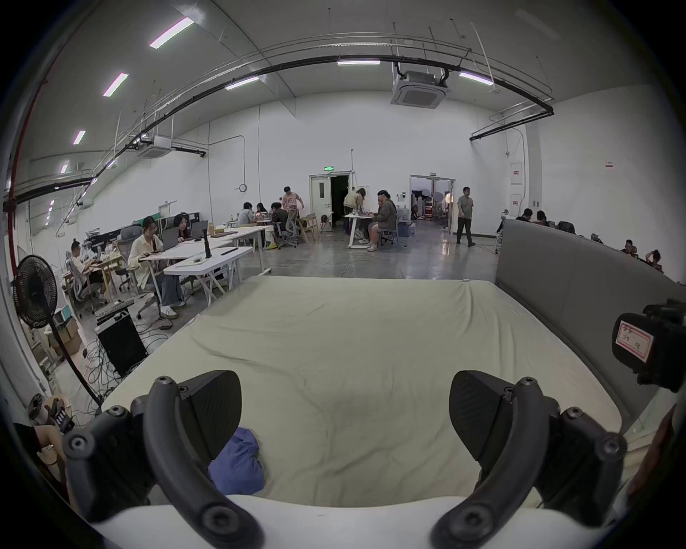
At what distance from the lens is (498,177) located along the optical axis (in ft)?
18.204

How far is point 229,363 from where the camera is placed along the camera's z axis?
2.162 feet

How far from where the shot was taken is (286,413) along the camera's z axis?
1.596ft

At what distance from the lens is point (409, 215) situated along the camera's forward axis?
6245 mm

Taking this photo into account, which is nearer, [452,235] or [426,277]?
[426,277]

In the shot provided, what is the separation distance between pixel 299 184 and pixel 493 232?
7.463m

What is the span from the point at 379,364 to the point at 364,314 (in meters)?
0.351

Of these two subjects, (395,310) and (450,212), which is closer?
(395,310)

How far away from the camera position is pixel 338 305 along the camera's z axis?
1108 mm

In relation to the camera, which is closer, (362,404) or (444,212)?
(362,404)

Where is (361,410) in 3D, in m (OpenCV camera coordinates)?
(0.052, 0.391, 0.501)

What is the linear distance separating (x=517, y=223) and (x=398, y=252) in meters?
3.305

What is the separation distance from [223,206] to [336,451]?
885.0 cm

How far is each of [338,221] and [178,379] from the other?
735.5 centimetres

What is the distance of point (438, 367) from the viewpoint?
25.10 inches

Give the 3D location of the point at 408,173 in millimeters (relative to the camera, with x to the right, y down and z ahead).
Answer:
(2202, -3434, 6097)

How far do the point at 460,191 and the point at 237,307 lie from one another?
757.6 centimetres

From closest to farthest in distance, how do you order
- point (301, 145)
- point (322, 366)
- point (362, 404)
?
1. point (362, 404)
2. point (322, 366)
3. point (301, 145)

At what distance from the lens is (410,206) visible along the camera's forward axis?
6467 mm

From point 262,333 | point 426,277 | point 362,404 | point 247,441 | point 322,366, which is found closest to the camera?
point 247,441

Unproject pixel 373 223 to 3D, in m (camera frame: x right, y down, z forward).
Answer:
(0.650, -1.112, 4.253)

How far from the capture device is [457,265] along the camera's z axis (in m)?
3.493

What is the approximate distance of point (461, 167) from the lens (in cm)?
573.0
